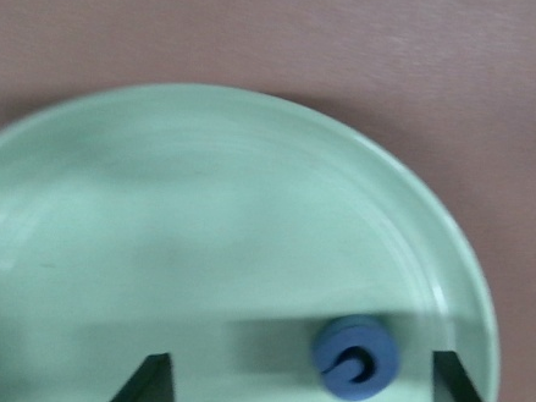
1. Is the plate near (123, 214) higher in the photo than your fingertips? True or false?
True.
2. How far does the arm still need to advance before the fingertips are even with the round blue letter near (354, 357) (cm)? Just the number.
0.6
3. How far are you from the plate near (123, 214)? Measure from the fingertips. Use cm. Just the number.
8.0
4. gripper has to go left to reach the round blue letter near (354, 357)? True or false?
False.
